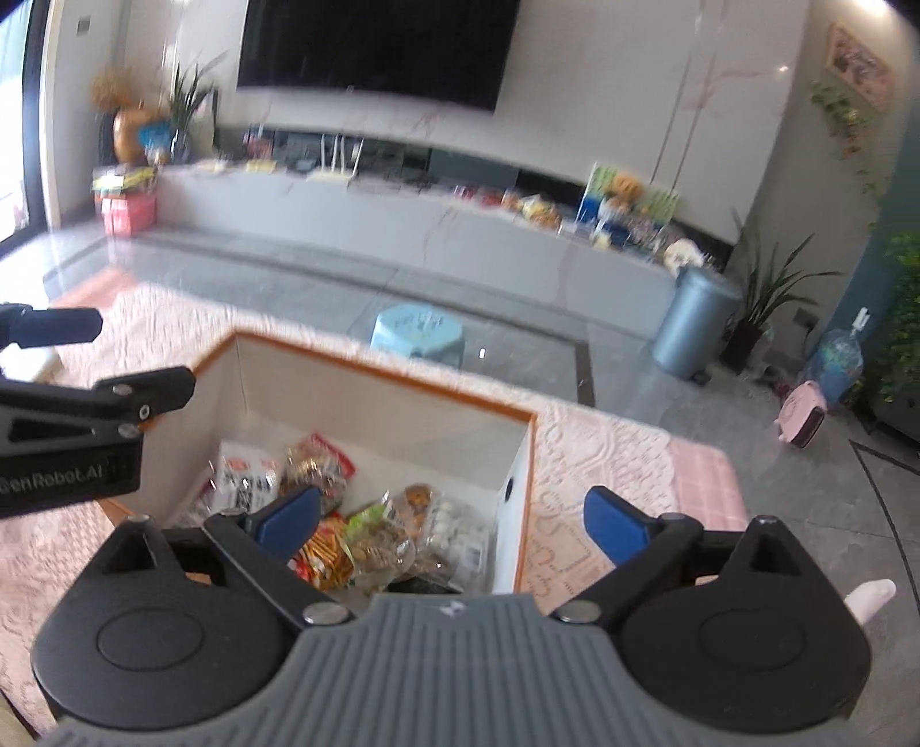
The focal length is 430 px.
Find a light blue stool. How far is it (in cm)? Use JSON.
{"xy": [416, 334], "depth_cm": 107.8}
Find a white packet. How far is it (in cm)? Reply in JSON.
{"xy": [246, 477], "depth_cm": 33.0}
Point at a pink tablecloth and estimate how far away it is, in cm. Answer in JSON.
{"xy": [609, 460], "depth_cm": 49.3}
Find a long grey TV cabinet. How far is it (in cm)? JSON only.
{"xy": [402, 230], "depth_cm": 159.4}
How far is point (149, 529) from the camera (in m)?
0.07
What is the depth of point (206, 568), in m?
0.08
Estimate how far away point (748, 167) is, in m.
1.33
